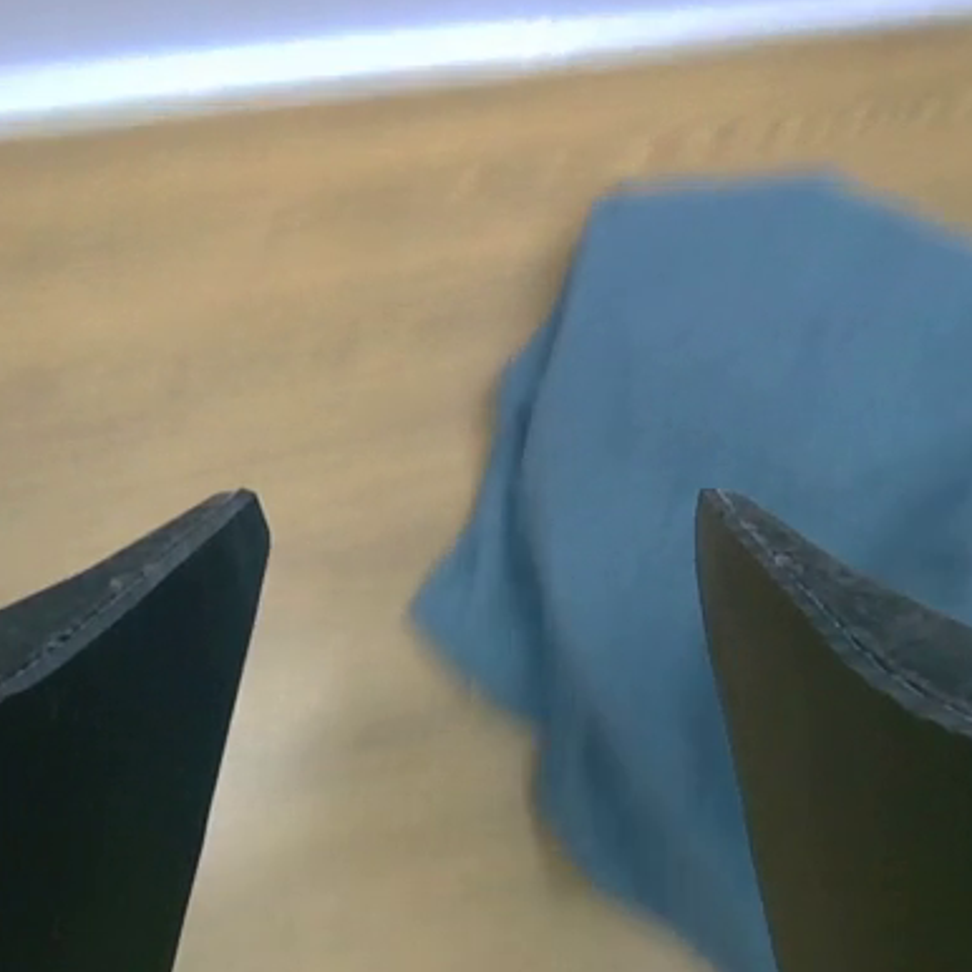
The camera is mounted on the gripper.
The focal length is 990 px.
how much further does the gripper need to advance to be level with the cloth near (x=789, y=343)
23.2 cm
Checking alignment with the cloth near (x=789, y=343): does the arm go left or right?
right
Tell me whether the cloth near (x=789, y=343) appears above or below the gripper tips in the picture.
above
